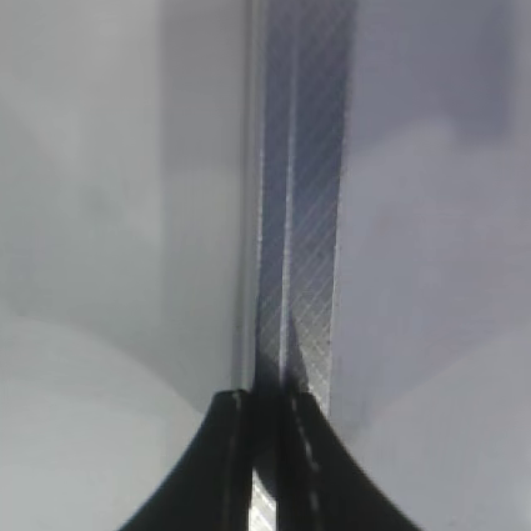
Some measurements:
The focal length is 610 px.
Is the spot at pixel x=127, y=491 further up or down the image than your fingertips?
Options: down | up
down

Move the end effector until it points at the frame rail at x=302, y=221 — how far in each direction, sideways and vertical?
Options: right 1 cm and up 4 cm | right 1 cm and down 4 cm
right 1 cm and up 4 cm

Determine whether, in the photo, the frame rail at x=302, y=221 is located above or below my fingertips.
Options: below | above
above

